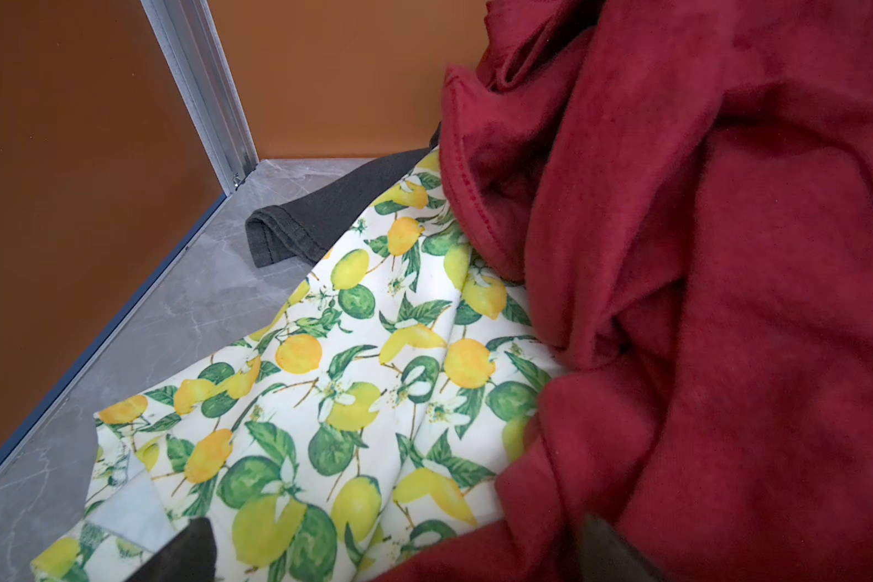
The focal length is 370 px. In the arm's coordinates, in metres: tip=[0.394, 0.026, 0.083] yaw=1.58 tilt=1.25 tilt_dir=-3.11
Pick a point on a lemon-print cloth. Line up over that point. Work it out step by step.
Lemon-print cloth: pixel (335, 436)
Spot straight below the gripper: (406, 581)
Offset right in the picture: about -0.028 m
Offset up in the picture: about 0.048 m
Picture right, in the arm's axes = (cos(yaw), sin(yaw)) = (cos(1.58), sin(1.58)) = (-0.009, 1.000)
Picture up, in the arm's axes = (-sin(yaw), cos(yaw)) = (-1.000, -0.009)
Move = offset right * picture right + offset up * picture up = -0.028 * (-0.009, 1.000) + 0.048 * (-1.000, -0.009) = (-0.048, -0.028) m
Goal = tip + move = (0.394, 0.026) + (-0.048, -0.028) = (0.346, -0.002) m
Distance to move = sqrt((-0.048)^2 + (-0.028)^2) = 0.056 m
Lined up before moving (within 0.02 m)? 0.056 >= 0.02, so no
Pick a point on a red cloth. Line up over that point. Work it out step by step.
Red cloth: pixel (693, 162)
Spot straight below the gripper: (406, 581)
Offset right in the picture: about 0.094 m
Offset up in the picture: about 0.080 m
Picture right, in the arm's axes = (cos(yaw), sin(yaw)) = (cos(1.58), sin(1.58)) = (-0.009, 1.000)
Picture up, in the arm's axes = (-sin(yaw), cos(yaw)) = (-1.000, -0.009)
Move = offset right * picture right + offset up * picture up = 0.094 * (-0.009, 1.000) + 0.080 * (-1.000, -0.009) = (-0.081, 0.093) m
Goal = tip + move = (0.394, 0.026) + (-0.081, 0.093) = (0.313, 0.119) m
Distance to move = sqrt((-0.081)^2 + 0.093^2) = 0.123 m
Lined up before moving (within 0.02 m)? 0.123 >= 0.02, so no
